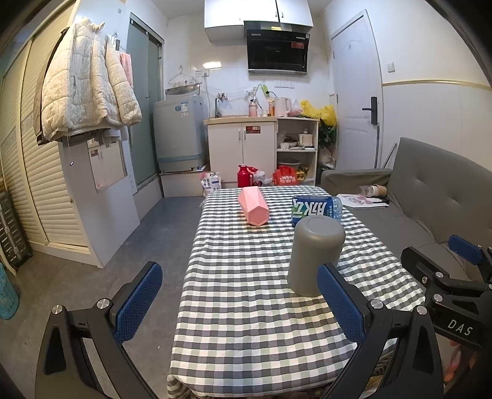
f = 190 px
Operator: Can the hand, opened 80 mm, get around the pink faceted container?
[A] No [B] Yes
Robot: [B] Yes
